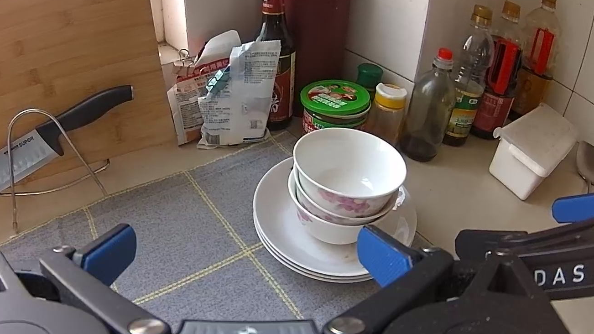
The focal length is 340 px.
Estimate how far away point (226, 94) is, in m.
0.48
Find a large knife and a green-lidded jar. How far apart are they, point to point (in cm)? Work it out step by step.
Large knife: at (36, 148), depth ~ 36.0 cm
Green-lidded jar: at (330, 102), depth ~ 47.2 cm
Difference in the image plane ~ 38.0 cm
Depth difference = 47.2 - 36.0 = 11.2 cm
Distance = sqrt(difference in the image plane**2 + depth difference**2) = sqrt(38.0**2 + 11.2**2) = 39.6 cm
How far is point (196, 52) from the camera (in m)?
0.53
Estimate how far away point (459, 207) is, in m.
0.40
